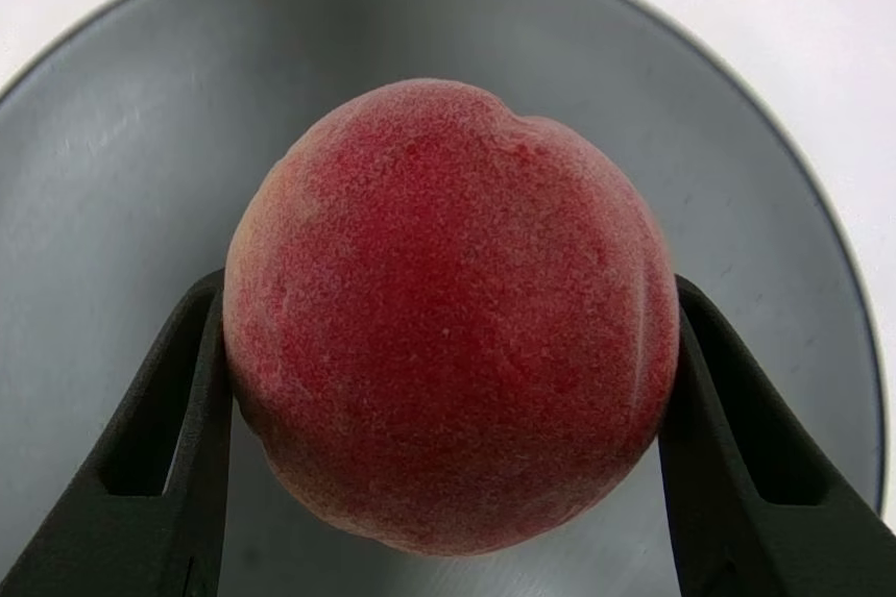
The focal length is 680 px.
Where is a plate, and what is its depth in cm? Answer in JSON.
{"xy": [117, 154], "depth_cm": 17.3}
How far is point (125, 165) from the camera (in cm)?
17.3
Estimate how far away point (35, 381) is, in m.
0.170
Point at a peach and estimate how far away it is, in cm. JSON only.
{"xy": [451, 290], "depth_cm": 9.1}
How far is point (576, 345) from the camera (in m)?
0.093
